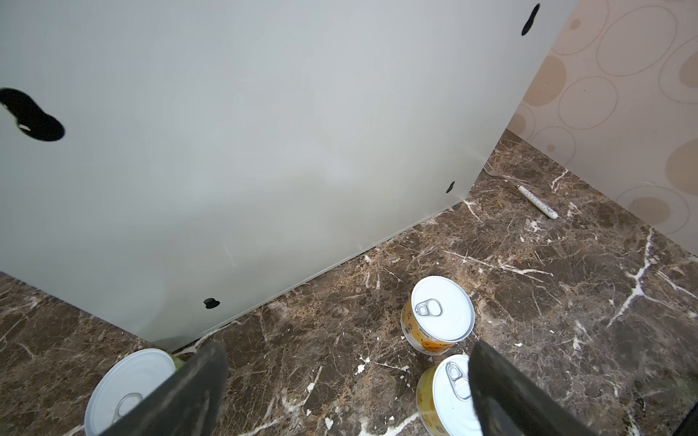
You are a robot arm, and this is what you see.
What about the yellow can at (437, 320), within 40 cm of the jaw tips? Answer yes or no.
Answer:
yes
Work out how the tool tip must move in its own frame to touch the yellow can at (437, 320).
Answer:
right 11.0 cm, down 14.2 cm, forward 14.2 cm
